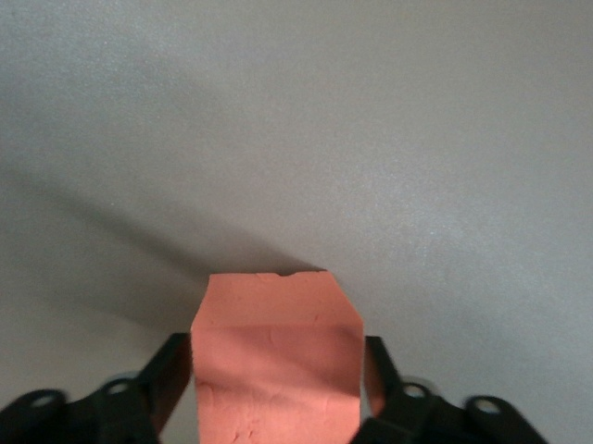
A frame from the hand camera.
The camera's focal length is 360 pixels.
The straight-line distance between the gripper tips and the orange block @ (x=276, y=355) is 4 cm.
